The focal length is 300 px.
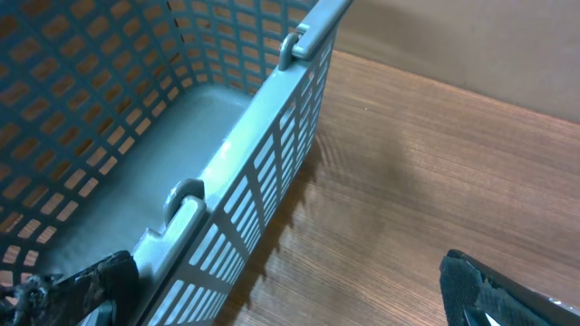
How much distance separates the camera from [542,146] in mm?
431

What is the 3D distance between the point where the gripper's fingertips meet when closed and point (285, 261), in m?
0.292

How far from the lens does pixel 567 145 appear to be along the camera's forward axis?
42.9 cm

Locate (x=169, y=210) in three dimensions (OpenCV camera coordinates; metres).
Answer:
(-0.045, 0.017, 0.108)

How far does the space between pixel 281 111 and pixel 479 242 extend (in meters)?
0.357

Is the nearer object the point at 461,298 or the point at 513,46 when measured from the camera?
the point at 461,298

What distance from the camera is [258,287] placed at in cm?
36.0

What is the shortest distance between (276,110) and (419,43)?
430 mm

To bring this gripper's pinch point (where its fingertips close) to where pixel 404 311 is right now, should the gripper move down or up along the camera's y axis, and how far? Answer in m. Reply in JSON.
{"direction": "down", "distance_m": 0.138}

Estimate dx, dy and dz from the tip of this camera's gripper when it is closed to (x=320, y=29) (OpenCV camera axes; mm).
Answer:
(17, -106, 63)

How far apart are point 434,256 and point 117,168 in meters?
0.439

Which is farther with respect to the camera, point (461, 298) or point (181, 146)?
point (181, 146)

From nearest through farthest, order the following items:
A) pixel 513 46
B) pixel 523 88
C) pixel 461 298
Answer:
1. pixel 461 298
2. pixel 513 46
3. pixel 523 88

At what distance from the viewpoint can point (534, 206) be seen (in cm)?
38.9

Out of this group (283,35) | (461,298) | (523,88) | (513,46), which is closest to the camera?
(461,298)

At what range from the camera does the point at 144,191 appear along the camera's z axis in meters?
0.397

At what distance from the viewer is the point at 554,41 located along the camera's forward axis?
1.245 ft

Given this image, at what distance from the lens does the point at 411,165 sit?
0.430 metres

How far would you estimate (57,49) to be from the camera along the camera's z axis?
0.292m

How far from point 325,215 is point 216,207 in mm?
297

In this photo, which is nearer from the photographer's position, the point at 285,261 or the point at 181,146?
the point at 285,261

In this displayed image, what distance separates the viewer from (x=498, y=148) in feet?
1.426

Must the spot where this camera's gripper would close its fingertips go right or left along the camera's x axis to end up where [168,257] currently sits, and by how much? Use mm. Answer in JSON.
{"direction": "left", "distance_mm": 41}

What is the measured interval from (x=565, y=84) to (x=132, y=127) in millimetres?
617

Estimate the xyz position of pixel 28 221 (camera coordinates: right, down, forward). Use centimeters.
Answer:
(-28.9, 6.4, 32.1)

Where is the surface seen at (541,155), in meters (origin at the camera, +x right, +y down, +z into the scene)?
(0.365, -0.012, 0.424)

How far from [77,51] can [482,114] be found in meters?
0.556
